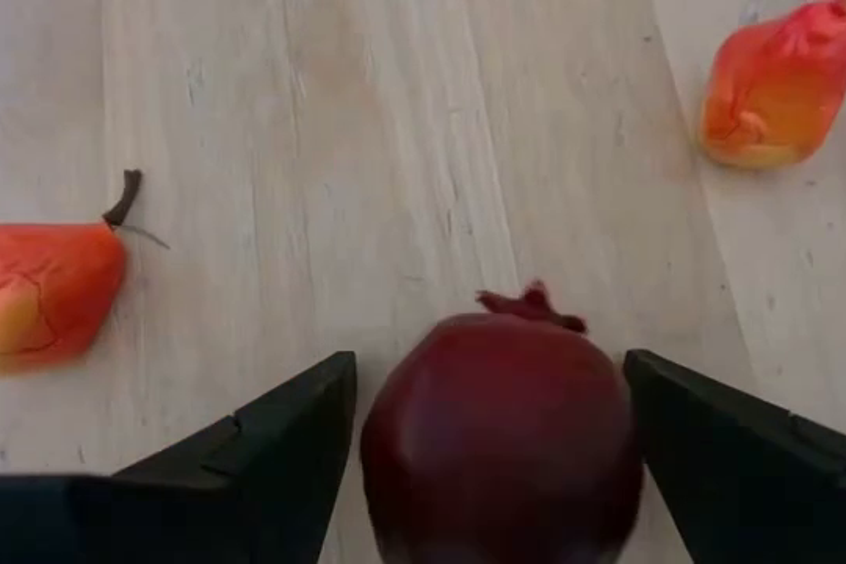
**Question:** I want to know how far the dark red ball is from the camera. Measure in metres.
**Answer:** 0.081

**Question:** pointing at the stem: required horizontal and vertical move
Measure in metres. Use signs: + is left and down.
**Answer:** (+0.083, -0.034)

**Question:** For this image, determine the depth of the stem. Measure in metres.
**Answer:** 0.117

